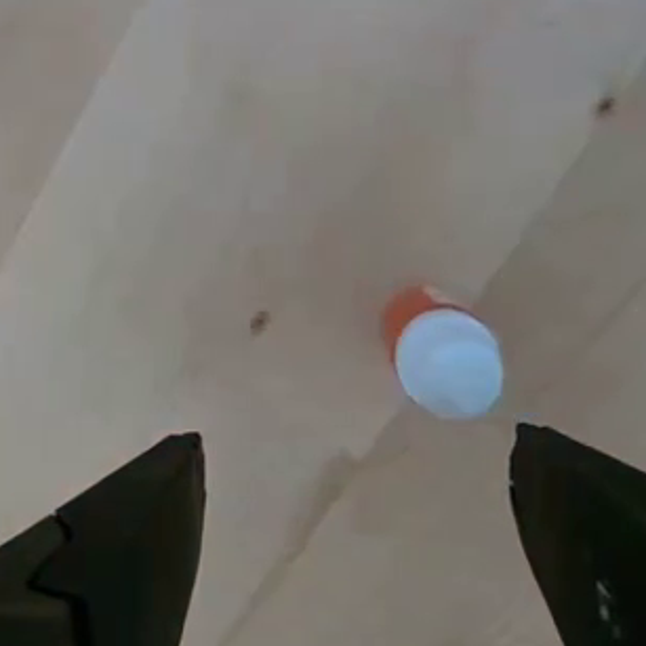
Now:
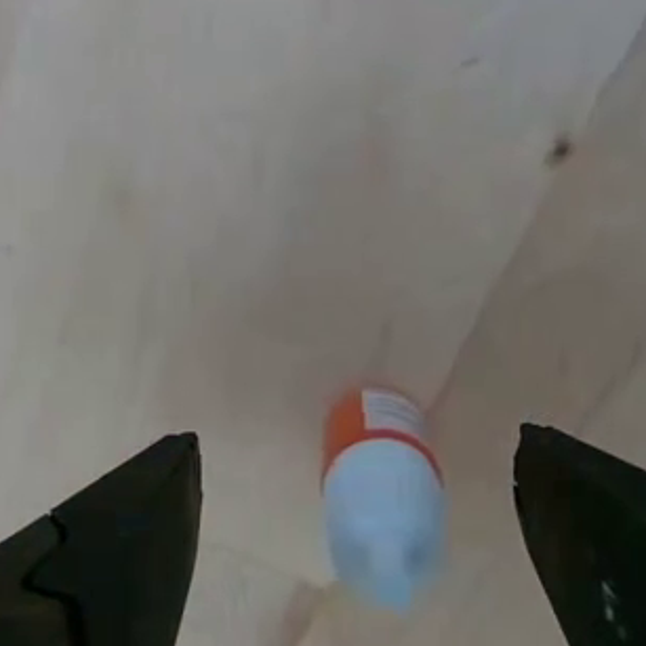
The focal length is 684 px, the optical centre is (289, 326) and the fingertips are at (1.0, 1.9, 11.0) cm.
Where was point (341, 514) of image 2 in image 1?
[407, 376]
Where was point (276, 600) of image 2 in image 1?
[318, 467]
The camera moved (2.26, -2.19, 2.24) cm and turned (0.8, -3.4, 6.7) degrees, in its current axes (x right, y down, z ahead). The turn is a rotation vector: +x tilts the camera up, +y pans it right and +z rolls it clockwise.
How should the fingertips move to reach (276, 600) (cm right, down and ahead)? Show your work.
Same point in image 1: (318, 467)
Lens distortion: small
With the camera's turn undone = (318, 467) rotated by (-0.8, 3.4, -6.7) degrees = (376, 471)
Shift in y = 471 - 600 = -129 px
Pixels from centre = 471 - 326 = 145 px
Depth = (focal length · move down - pixels from centre · move ahead) / shift = (684 · (-2.19) - 145 · 2.24) / (-129) = (-1497.96 - 324.8) / (-129) = -1822.76 / (-129) = 14.1 cm
Right of the camera = (x - centre x) · depth / focal length = (276 - 289) · 14.1 / 684 = -0.3 cm
Down from the camera = (y - centre y) · depth / focal length = (600 - 326) · 14.1 / 684 = 5.6 cm
Offset = (right, down, depth) - fingertips = (-0.3, 5.6, 14.1) - (1.0, 1.9, 11.0) = (-1.3, 3.7, 3.1) cm
Would closing now pinch that exact spot? no
